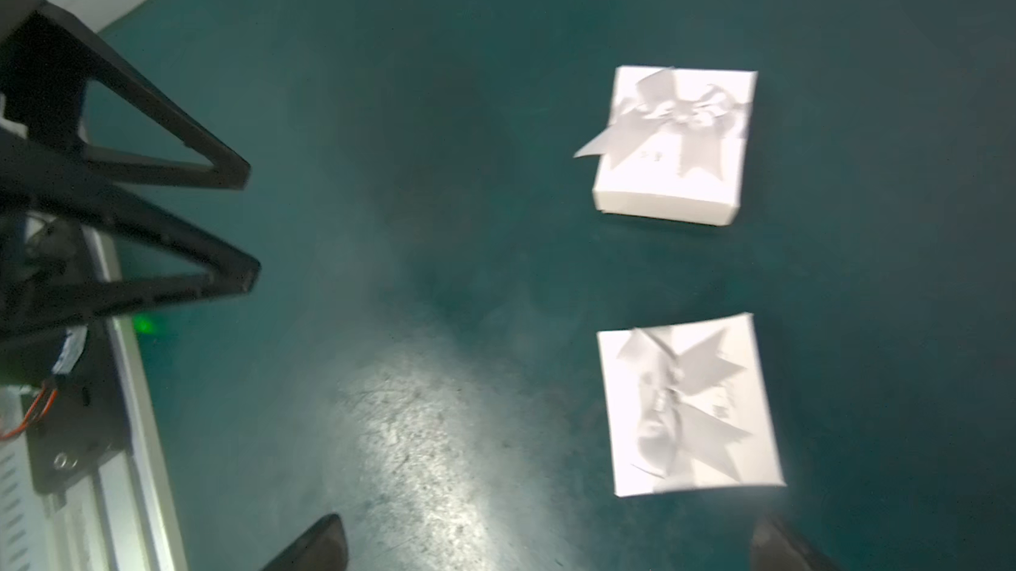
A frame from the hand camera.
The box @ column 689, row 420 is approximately 77mm in width.
